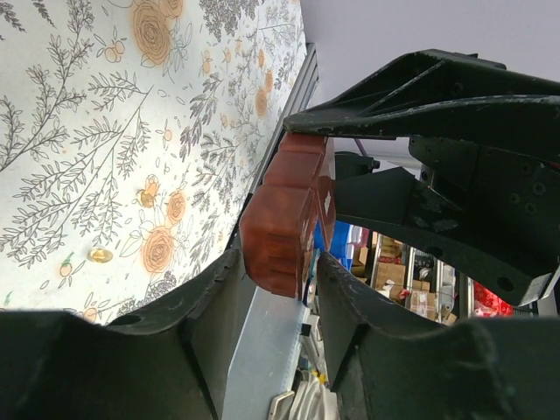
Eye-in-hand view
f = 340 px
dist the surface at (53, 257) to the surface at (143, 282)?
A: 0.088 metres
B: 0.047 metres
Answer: A
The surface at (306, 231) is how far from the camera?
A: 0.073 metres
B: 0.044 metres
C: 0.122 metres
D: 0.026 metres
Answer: C
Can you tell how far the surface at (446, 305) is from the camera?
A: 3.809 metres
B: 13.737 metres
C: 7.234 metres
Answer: A
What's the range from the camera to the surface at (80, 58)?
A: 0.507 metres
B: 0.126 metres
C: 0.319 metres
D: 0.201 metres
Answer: D
